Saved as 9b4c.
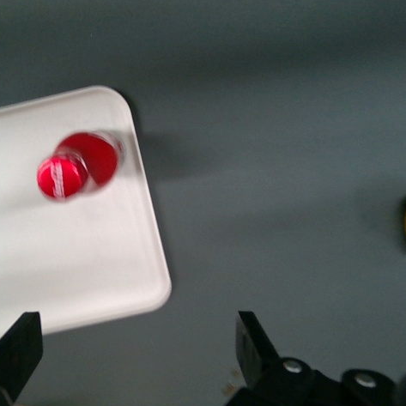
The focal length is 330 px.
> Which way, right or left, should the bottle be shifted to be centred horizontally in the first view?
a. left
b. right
b
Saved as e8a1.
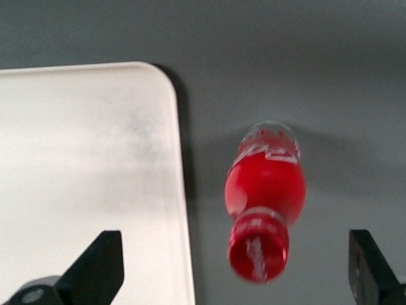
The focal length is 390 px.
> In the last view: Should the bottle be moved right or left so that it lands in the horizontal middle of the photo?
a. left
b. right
a
